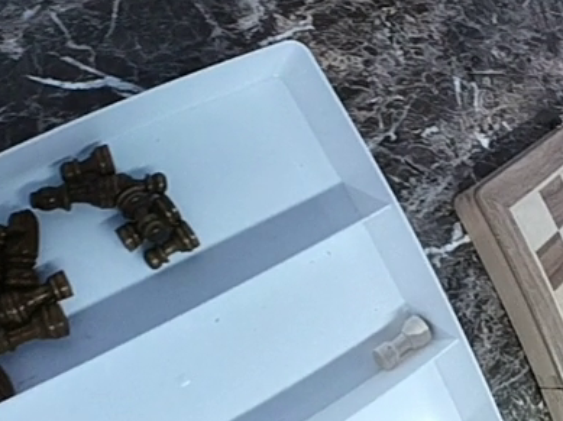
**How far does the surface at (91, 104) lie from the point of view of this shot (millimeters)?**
Depth: 255 mm.

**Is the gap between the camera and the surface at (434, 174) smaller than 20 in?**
Yes

